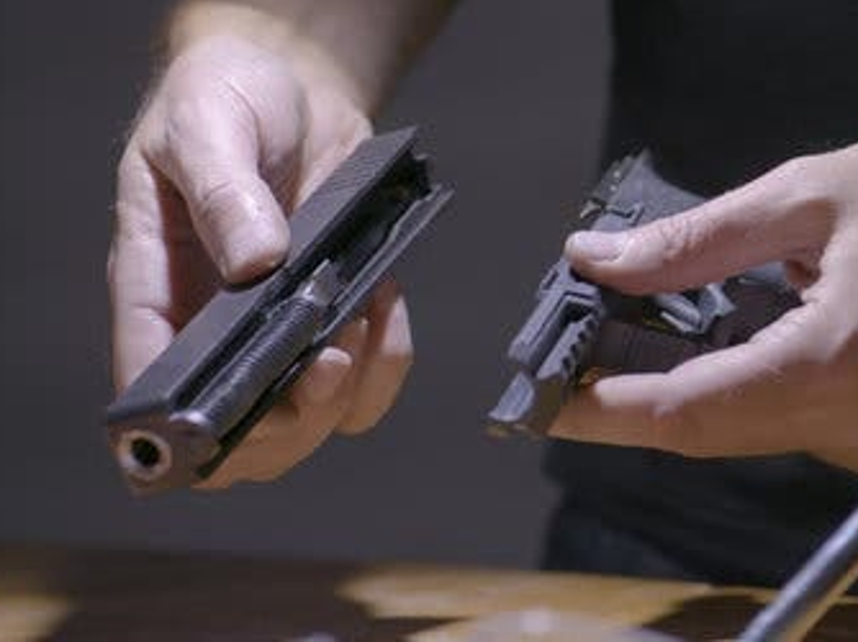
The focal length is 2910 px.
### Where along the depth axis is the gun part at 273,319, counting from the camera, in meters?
about 1.01 m

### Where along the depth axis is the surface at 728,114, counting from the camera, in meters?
about 1.25 m

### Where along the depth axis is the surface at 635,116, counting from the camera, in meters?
about 1.30 m

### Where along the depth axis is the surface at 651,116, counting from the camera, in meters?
about 1.28 m

